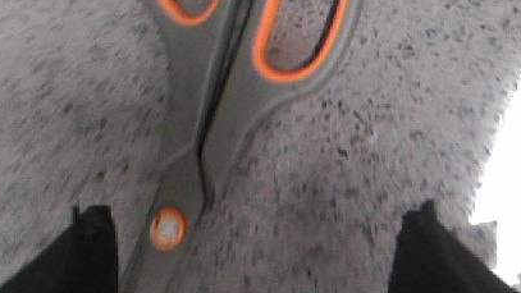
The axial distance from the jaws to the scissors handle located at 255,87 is 8 cm.
